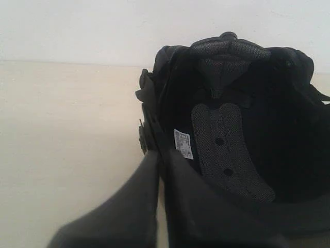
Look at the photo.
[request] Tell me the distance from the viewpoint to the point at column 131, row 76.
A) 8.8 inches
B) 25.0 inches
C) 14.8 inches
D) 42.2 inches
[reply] B) 25.0 inches
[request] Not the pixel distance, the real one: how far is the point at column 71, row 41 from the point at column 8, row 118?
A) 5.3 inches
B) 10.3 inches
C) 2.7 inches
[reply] B) 10.3 inches
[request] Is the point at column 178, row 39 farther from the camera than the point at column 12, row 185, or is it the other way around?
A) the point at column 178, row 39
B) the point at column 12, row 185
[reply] A) the point at column 178, row 39
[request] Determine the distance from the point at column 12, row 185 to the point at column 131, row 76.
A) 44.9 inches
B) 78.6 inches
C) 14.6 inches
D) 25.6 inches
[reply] C) 14.6 inches
